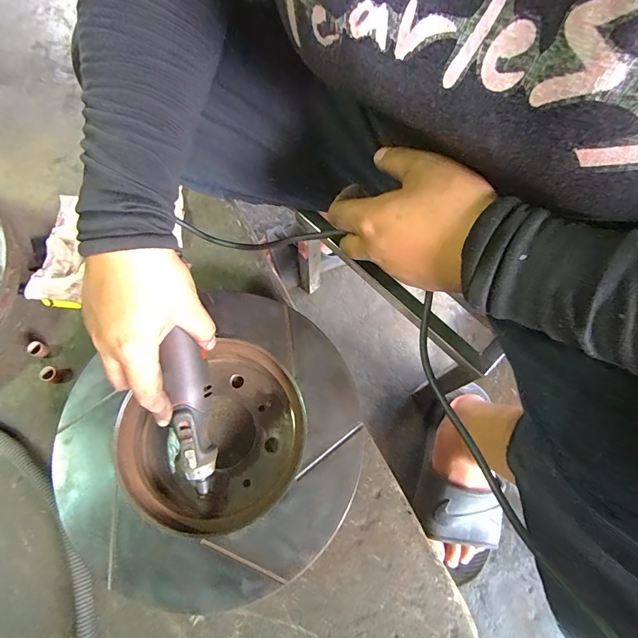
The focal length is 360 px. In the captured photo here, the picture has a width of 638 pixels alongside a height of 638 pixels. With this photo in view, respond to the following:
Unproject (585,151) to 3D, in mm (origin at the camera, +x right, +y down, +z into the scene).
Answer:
(99, -62, 138)

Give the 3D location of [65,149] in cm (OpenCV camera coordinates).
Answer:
(-33.6, -22.4, 47.6)

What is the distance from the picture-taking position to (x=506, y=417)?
0.417 meters

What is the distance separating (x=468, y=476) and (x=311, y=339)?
30.5 cm

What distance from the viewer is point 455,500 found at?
1.568 ft

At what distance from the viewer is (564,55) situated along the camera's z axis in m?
0.124

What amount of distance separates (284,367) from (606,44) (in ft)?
0.902

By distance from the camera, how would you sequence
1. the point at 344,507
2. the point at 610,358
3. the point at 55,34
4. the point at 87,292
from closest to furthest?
the point at 610,358 → the point at 87,292 → the point at 344,507 → the point at 55,34

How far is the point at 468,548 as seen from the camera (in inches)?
18.97

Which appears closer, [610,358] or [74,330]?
[610,358]

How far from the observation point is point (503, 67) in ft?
0.459

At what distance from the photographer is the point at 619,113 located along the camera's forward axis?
12.3 cm

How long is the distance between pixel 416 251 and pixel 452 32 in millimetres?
105

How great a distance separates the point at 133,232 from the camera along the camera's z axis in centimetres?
23.5

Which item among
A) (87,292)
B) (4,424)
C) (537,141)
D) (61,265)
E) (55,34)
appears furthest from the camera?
(55,34)

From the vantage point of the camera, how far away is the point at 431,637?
0.292 m

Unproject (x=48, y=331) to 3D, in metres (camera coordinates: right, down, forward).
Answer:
(-0.288, 0.013, 0.380)

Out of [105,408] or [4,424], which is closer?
[105,408]

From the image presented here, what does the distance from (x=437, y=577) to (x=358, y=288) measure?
451 mm

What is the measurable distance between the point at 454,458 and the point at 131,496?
386 mm

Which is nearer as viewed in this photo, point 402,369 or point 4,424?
point 4,424

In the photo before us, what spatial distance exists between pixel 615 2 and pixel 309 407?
0.925 ft

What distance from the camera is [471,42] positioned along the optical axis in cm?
14.3
